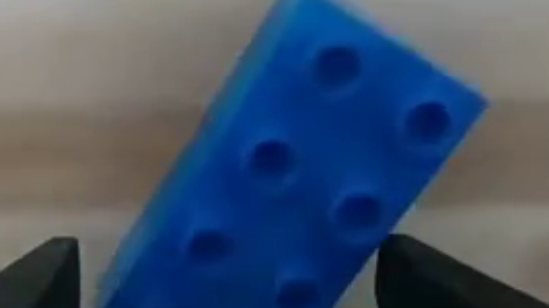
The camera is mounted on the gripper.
depth reading for point (286,81) = 9.7 cm.
3D distance between point (13,148) and point (286,81) = 5.2 cm.
farther from camera (point (27,50) vs point (545,173)) = Point (545,173).
depth reading for point (459,31) = 12.2 cm.
distance camera to point (541,109) = 12.9 cm.
point (13,148) depth (from camera) = 11.4 cm.
